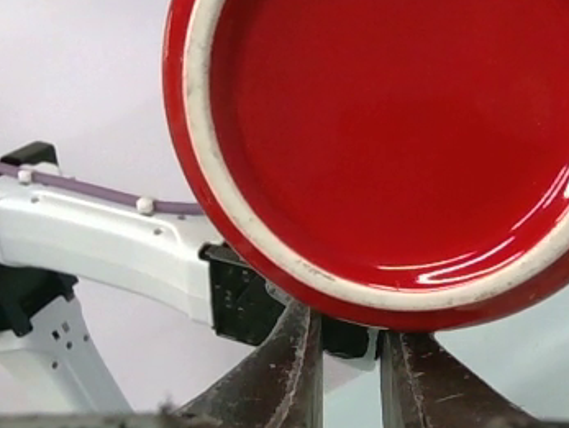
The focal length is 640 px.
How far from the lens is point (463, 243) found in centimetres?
10.3

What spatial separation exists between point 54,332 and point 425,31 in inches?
18.54

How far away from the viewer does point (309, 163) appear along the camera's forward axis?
0.108 m

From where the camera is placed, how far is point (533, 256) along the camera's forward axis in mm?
97

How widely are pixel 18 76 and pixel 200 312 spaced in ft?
1.708

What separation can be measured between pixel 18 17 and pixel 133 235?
484mm

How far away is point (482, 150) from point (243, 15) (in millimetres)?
44

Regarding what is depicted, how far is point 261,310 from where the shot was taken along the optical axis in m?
0.354

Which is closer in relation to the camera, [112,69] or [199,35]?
[199,35]

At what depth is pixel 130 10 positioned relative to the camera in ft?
2.533

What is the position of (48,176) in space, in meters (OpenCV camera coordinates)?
(-0.159, -0.025, 0.456)

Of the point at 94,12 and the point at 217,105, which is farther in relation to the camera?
the point at 94,12

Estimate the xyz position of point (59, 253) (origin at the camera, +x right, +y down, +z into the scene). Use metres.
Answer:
(-0.144, 0.026, 0.432)

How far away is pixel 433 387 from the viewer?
8.6 centimetres

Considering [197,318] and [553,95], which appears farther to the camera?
[197,318]

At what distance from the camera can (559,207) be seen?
96mm

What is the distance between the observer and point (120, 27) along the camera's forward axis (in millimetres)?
775

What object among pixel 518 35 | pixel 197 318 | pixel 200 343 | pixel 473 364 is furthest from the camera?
pixel 200 343

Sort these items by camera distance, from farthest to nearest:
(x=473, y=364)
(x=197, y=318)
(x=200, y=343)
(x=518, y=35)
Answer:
(x=200, y=343)
(x=473, y=364)
(x=197, y=318)
(x=518, y=35)

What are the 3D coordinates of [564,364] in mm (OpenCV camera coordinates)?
(304, 164, 661)

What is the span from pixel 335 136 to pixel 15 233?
382mm

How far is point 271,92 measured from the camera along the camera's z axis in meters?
0.106

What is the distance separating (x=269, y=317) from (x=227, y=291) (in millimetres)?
30
